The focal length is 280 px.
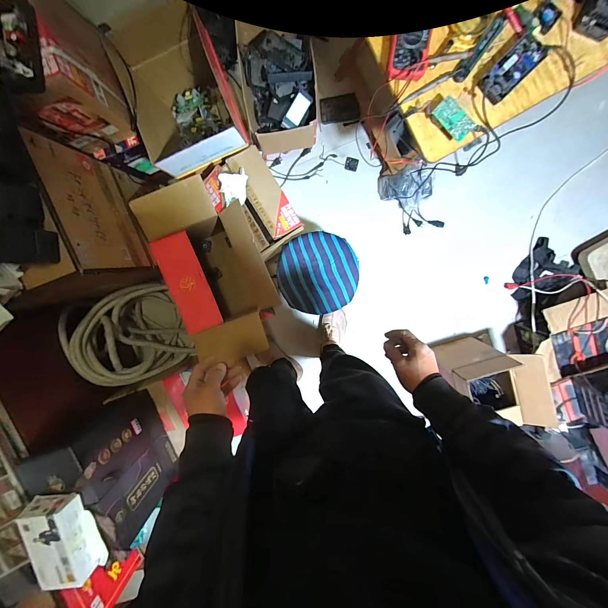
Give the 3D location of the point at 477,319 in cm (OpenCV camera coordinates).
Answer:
(79.0, 7.0, 129.2)

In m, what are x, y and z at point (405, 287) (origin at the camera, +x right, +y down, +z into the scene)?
(0.462, -0.077, 1.285)

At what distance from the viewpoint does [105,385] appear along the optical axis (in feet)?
3.661

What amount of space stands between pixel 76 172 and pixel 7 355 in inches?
24.06

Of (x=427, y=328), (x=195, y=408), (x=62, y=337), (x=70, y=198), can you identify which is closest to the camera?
(x=195, y=408)

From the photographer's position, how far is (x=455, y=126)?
649 mm

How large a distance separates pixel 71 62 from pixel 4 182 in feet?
1.165

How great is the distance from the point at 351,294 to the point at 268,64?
87.5 cm

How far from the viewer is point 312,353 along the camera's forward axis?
1.389 m

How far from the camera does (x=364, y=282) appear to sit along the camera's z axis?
52.66 inches

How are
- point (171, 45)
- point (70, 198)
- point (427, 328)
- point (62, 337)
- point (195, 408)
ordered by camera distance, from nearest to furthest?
1. point (195, 408)
2. point (70, 198)
3. point (171, 45)
4. point (62, 337)
5. point (427, 328)

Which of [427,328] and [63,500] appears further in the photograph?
[427,328]

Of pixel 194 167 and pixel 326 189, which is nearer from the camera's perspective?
pixel 194 167

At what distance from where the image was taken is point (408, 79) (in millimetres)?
638

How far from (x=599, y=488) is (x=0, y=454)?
7.049 ft

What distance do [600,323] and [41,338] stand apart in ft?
6.619

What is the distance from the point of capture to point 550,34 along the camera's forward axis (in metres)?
0.628

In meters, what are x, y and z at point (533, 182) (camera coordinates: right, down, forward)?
(0.939, -0.496, 1.158)

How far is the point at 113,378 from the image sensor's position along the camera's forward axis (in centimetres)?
110.9

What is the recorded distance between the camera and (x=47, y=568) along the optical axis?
743 millimetres

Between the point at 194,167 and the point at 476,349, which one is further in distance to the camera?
the point at 476,349

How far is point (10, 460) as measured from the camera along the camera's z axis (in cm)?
81.8

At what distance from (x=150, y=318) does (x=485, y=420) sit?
136.2cm
